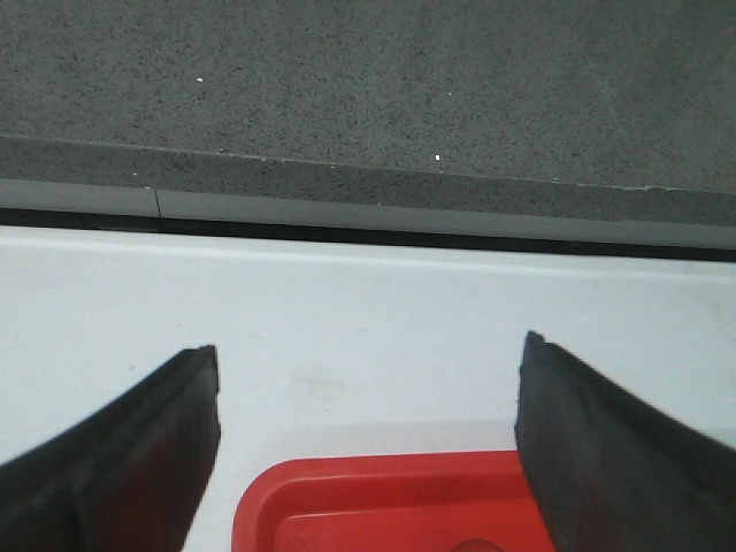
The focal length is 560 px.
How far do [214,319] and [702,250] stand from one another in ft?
1.494

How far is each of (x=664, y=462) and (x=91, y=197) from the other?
1.456 feet

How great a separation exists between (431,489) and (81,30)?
42.7 centimetres

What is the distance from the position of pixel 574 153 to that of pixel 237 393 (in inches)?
12.62

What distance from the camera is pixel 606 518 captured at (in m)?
0.082

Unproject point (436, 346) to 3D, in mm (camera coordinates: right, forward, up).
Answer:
(53, 441, -75)

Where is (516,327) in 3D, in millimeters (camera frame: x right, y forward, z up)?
(122, 465, -63)

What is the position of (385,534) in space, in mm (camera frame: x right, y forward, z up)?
(10, 350, -175)

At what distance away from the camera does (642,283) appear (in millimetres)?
515

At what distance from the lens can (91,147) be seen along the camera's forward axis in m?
0.380

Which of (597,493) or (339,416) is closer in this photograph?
(597,493)

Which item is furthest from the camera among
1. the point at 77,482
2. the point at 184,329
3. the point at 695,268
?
the point at 695,268

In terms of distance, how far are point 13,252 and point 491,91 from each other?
40.6 centimetres

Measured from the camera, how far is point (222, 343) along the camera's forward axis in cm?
41.3

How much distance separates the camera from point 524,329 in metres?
0.465

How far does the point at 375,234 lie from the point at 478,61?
0.611 ft

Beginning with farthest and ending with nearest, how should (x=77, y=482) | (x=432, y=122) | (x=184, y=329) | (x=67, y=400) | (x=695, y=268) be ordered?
(x=695, y=268)
(x=432, y=122)
(x=184, y=329)
(x=67, y=400)
(x=77, y=482)

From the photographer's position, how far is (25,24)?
1.438 feet

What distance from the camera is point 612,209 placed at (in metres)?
0.465

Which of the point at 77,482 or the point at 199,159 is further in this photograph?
the point at 199,159

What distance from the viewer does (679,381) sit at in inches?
17.96

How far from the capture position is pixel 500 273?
498 millimetres

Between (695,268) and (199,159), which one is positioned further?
(695,268)
